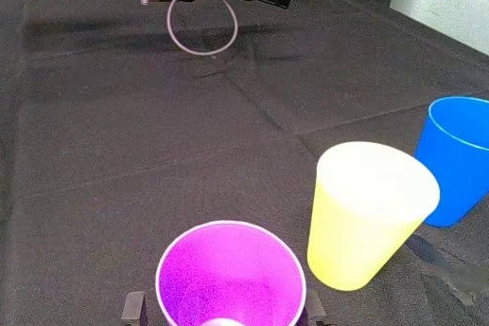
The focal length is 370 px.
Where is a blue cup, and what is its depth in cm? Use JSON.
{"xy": [462, 157], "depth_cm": 23.3}
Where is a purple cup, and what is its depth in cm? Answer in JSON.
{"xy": [231, 296], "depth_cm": 19.4}
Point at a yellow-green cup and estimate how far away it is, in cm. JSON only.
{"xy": [368, 224], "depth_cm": 18.6}
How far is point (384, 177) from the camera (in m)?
0.214
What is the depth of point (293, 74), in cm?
46.1
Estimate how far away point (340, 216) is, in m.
0.195
